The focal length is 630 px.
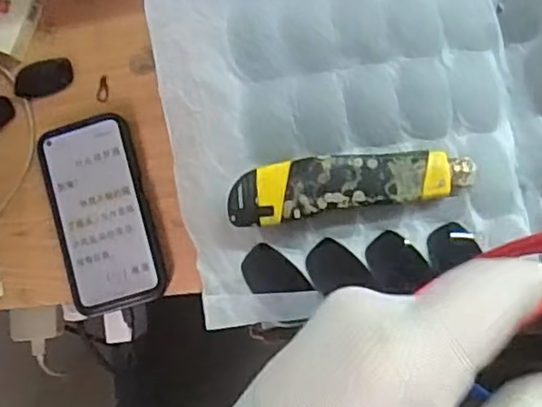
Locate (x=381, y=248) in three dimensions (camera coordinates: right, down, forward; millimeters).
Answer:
(73, 30, 414)

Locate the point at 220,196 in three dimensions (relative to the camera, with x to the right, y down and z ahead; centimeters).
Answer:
(-3.4, -0.5, 42.4)

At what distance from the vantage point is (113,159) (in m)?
0.546

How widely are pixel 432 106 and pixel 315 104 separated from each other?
0.079 m

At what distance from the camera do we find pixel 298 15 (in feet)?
1.401

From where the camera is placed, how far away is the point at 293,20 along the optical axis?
42.6 cm

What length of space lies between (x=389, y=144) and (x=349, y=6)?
0.098 metres

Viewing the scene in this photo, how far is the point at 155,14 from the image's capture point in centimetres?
40.0

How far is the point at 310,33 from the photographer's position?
427 mm

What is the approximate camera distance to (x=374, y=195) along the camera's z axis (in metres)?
0.398

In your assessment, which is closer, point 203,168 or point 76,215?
point 203,168

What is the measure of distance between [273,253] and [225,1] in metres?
0.171

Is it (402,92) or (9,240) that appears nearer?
(402,92)

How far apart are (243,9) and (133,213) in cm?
20.7

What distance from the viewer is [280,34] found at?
1.396ft

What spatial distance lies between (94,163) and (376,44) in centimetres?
26.6

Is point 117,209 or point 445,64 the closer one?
point 445,64

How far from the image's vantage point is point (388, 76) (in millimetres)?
422

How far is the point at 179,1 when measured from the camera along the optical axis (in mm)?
407

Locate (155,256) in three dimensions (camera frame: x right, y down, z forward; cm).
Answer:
(-9.7, 4.5, 53.6)

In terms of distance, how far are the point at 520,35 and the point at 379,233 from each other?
6.60 inches
